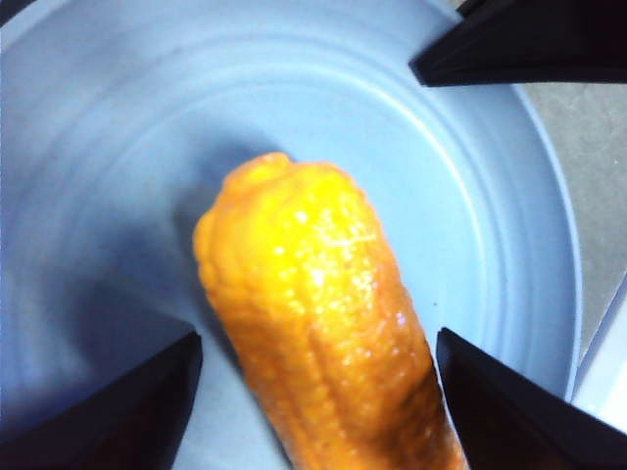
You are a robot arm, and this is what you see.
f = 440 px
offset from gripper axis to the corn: Left 0 cm / up 2 cm.
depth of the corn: 10 cm.
